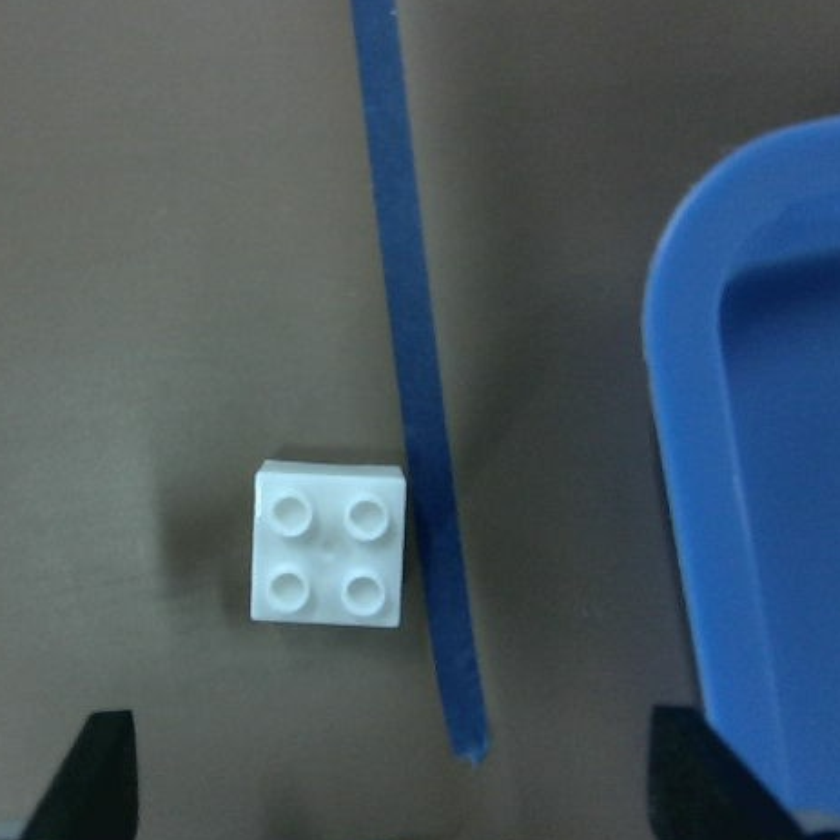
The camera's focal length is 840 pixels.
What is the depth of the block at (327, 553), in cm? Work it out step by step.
Actual size ≈ 3.4 cm
Opposite edges: (324, 622), (332, 464)
Apparent size = sqrt((332 - 324)^2 + (622 - 464)^2) = 158 px
Distance from the camera = focal length * actual size / apparent size = 840 * 3.4 / 158 = 18.1 cm
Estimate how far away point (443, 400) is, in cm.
19.6
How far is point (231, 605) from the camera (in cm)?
20.1
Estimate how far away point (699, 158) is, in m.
0.190
